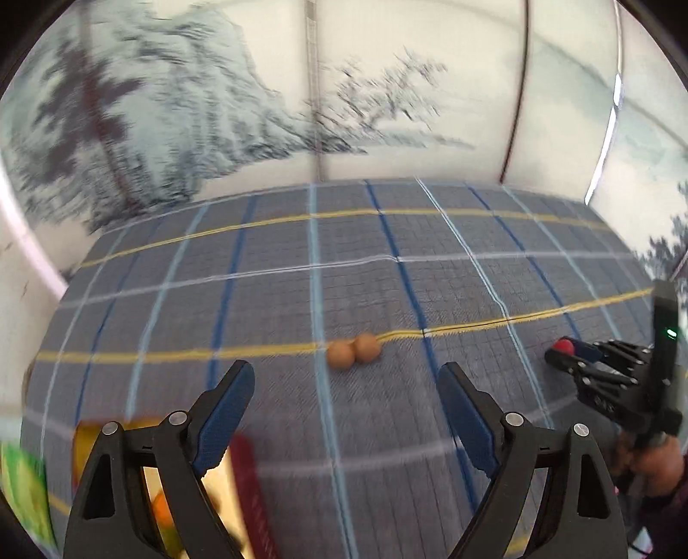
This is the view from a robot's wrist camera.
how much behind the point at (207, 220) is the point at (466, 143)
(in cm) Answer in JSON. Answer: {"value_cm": 12.9}
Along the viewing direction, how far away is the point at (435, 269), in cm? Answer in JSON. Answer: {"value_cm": 30.4}
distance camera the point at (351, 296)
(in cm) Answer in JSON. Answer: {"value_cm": 27.9}
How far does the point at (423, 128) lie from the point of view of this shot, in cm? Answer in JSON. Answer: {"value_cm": 50.1}
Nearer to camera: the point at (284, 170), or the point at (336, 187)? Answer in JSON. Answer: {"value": "point at (336, 187)"}
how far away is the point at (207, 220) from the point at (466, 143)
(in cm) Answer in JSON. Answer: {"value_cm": 60.0}
